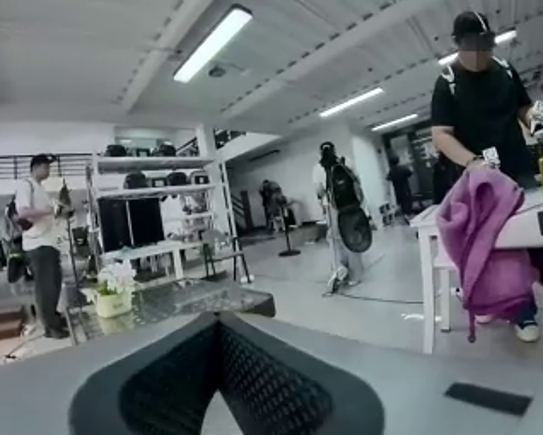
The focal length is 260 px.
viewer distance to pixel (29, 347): 1.59 m
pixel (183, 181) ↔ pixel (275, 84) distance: 2.08 m
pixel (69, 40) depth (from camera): 1.67 m
